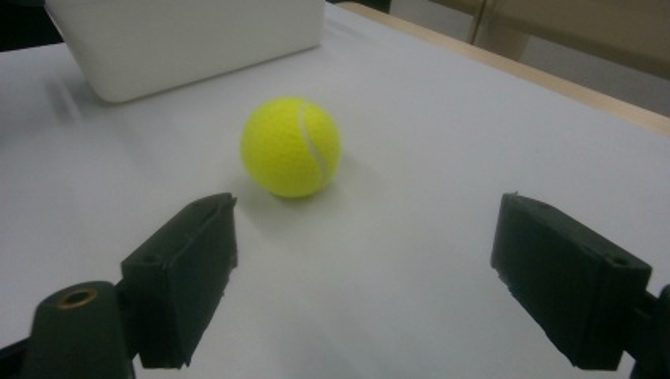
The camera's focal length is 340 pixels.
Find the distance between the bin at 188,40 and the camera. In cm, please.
around 32.9 centimetres
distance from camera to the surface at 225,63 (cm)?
around 36.7 centimetres
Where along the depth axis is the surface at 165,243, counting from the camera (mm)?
around 68 millimetres
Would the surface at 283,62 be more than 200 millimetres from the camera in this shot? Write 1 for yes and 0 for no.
1
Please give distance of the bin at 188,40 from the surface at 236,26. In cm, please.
around 5.1 centimetres
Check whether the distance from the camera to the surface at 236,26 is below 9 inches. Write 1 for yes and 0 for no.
0
